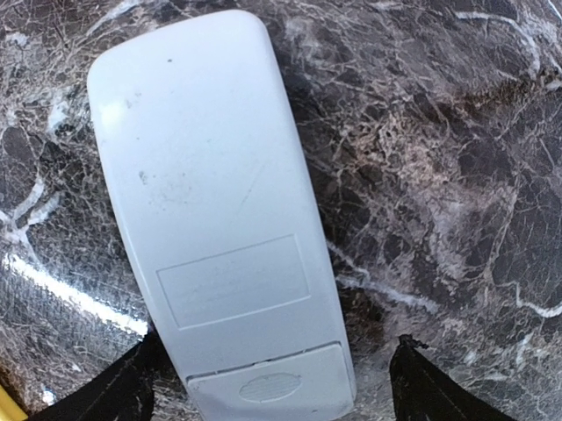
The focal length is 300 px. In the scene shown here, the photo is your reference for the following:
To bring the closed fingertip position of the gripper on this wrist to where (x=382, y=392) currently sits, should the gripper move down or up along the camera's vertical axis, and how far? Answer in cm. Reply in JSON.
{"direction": "down", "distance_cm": 2.4}

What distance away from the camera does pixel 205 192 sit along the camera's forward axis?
73mm

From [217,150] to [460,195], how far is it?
88mm

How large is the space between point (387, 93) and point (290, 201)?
53mm

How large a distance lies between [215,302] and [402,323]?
71 mm

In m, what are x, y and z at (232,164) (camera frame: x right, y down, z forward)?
(-0.010, -0.012, 0.073)

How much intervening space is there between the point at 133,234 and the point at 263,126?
4.4 cm

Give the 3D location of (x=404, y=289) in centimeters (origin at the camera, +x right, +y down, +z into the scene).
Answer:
(4.7, 2.8, 9.9)

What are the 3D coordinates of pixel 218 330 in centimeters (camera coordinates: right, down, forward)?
(-1.5, 3.3, 7.7)

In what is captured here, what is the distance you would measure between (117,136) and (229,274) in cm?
4.7

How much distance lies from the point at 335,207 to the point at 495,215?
0.233ft

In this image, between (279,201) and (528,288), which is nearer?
(279,201)

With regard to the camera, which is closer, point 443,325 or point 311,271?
point 311,271

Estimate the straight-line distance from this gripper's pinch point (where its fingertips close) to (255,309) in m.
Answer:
0.031

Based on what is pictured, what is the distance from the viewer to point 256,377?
80 millimetres

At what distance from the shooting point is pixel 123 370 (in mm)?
72

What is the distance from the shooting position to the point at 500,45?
92 mm

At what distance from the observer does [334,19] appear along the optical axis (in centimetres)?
8.7

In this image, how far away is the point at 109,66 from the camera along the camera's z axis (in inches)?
2.68

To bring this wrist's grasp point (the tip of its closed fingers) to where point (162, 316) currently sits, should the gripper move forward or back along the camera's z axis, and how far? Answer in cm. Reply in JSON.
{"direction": "back", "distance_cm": 1.8}

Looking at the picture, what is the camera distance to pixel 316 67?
0.292 ft

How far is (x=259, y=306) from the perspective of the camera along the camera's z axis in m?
0.077

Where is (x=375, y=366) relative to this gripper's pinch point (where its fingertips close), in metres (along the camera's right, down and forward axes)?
(0.040, 0.008, 0.008)

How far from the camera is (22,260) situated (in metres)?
0.088

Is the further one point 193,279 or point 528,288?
point 528,288
